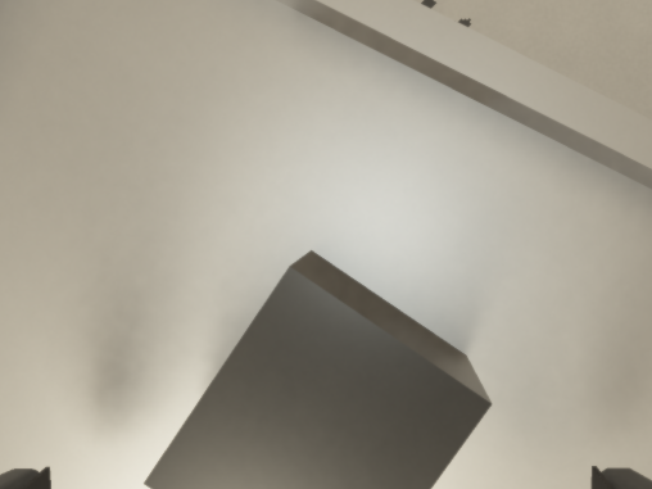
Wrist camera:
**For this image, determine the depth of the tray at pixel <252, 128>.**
roughly 14.3 centimeters

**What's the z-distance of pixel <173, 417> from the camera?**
roughly 14.9 centimeters

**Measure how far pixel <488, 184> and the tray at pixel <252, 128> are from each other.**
roughly 4.9 centimeters

